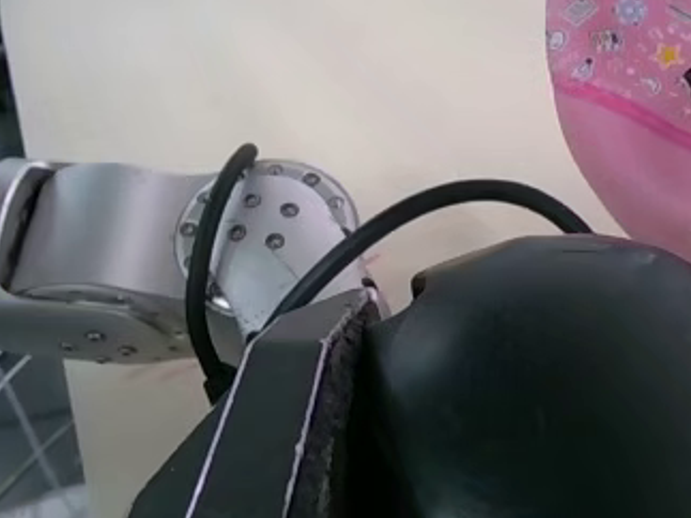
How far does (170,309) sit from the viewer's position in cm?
26.7

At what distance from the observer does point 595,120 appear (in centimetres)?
25.3

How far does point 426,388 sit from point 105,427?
0.968ft

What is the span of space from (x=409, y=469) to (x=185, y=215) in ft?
0.685

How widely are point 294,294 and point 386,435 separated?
0.524 ft

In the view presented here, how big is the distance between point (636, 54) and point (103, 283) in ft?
0.564

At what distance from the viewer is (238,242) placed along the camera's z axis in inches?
10.07

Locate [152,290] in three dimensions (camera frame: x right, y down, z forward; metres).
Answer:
(-0.058, 0.009, 0.264)

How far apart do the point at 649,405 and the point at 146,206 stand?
0.224 metres

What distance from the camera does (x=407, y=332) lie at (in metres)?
0.080

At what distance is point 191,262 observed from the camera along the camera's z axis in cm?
25.2

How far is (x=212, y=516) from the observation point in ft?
0.205

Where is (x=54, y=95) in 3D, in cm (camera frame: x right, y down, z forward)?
(-18.7, -10.6, 56.9)

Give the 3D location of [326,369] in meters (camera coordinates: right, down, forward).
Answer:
(-0.002, 0.010, 0.076)

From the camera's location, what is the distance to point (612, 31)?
237 mm

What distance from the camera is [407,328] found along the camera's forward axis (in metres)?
0.081

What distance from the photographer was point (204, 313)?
253 mm

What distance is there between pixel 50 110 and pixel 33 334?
0.314 metres

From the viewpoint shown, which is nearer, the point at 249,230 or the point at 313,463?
the point at 313,463

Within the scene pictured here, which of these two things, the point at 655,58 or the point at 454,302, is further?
the point at 655,58

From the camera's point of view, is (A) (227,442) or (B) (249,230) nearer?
(A) (227,442)
